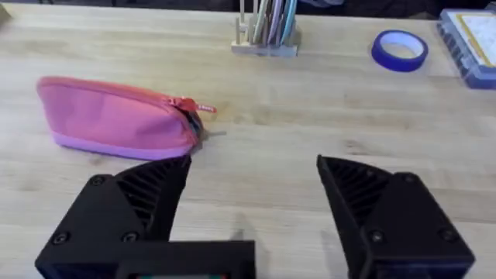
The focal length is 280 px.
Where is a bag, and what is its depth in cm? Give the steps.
Pixel: (116, 120)
Endpoints: (43, 107), (201, 134)
Apparent size = sqrt((201 - 43)^2 + (134 - 107)^2) = 160 px
Physical size ≈ 22.3 cm
Depth = focal length * physical size / apparent size = 280 * 22.3 / 160 = 39.0 cm
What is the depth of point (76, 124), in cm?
39.8
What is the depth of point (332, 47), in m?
0.566
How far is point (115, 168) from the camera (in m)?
0.412
